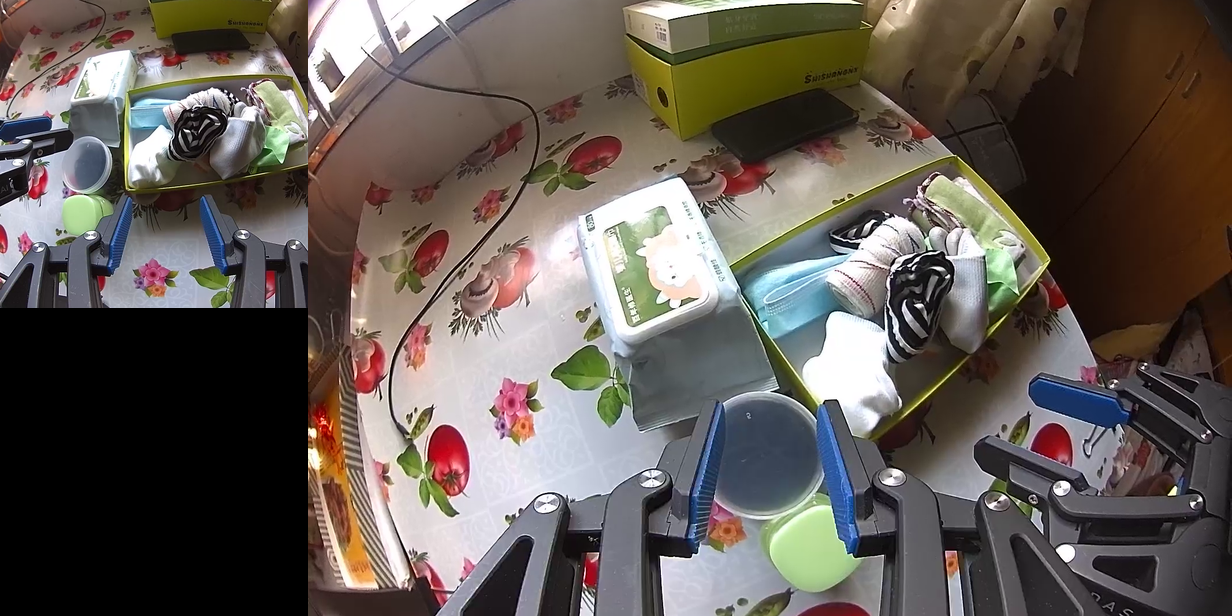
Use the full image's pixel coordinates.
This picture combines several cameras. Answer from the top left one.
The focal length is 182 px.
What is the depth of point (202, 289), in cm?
18.3
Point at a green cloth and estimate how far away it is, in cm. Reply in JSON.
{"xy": [278, 102], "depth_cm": 21.0}
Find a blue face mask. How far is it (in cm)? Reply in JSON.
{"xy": [147, 117], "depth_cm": 24.7}
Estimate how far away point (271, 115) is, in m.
0.211
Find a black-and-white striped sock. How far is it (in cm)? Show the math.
Position in the image: (195, 132)
Opposite edges: (189, 161), (206, 105)
Size in the image = √((206 - 189)² + (161 - 105)²) = 59 px
True size ≈ 6.3 cm
Distance = focal length · true size / size in the image = 182 · 6.3 / 59 = 19.4 cm
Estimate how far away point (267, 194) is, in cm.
21.4
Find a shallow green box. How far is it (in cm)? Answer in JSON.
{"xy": [194, 185], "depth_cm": 19.9}
